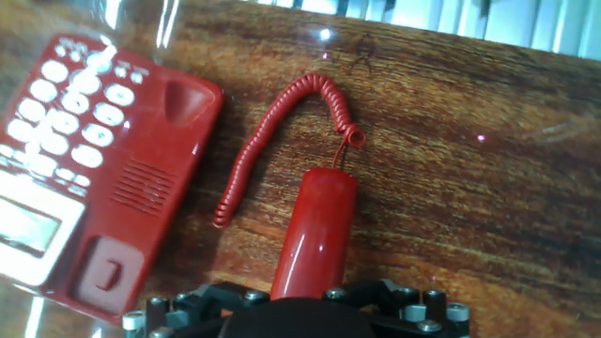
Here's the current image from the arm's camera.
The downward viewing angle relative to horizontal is 85°.
